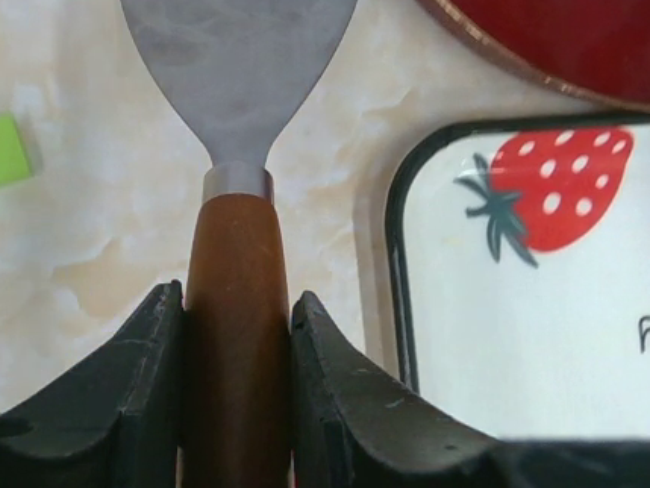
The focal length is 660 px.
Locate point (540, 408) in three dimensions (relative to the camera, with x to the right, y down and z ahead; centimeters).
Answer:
(9.5, 7.4, 31.3)

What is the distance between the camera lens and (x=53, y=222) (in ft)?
0.83

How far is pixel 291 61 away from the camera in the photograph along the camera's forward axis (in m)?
0.16

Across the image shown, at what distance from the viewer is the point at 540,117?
303 millimetres

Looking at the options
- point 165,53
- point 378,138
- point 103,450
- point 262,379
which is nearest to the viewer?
point 103,450

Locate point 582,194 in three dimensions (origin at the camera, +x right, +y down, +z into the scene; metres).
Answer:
(0.118, -0.023, 0.323)

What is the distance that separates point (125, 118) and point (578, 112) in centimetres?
20.2

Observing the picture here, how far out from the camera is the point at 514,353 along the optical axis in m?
0.31

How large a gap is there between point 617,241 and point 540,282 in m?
0.04

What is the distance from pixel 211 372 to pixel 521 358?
0.699 ft

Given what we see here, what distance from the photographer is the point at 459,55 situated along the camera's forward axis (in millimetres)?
311

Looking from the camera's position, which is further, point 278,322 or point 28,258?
point 28,258

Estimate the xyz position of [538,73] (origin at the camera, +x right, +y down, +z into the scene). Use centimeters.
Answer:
(8.9, -7.3, 29.1)

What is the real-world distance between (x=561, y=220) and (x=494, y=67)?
0.254 ft

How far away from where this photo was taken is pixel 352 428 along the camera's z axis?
3.01 inches

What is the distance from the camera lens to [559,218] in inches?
12.57

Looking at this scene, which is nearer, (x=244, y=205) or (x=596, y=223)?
(x=244, y=205)

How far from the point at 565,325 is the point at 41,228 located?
23.7 centimetres

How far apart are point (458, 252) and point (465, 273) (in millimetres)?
10

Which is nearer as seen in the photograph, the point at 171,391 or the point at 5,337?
the point at 171,391

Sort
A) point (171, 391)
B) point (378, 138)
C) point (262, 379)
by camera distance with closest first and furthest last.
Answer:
point (171, 391) < point (262, 379) < point (378, 138)

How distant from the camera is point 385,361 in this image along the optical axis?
11.62 inches

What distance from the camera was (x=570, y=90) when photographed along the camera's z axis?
297 millimetres
